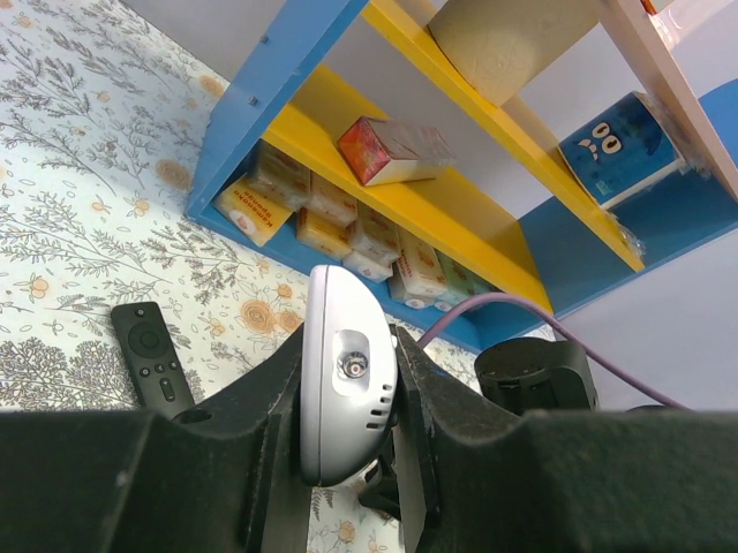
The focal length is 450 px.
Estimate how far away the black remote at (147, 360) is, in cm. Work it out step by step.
Real span ~ 3.7 cm
Edge pixels: (129, 367), (174, 351)
Span in the image = sqrt((174 - 129)**2 + (367 - 351)**2) = 48 px
Distance = focal length * real span / span in the image = 450 * 3.7 / 48 = 34.7 cm
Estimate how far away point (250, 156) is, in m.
0.500
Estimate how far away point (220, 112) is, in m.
0.534
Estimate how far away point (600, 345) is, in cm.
99.2
